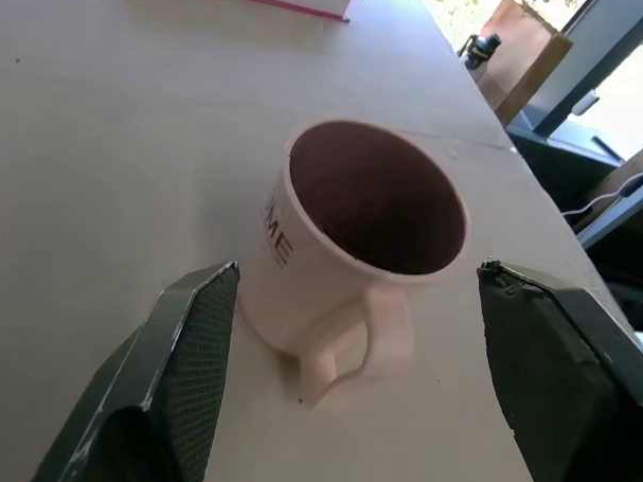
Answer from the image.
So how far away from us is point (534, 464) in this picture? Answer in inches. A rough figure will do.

3 inches

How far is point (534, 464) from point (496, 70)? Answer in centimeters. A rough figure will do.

110 centimeters

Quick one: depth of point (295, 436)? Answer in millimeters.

187 millimeters

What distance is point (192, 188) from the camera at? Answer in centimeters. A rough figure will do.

25 centimeters

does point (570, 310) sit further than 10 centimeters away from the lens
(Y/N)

N

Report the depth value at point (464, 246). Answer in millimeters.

156 millimeters

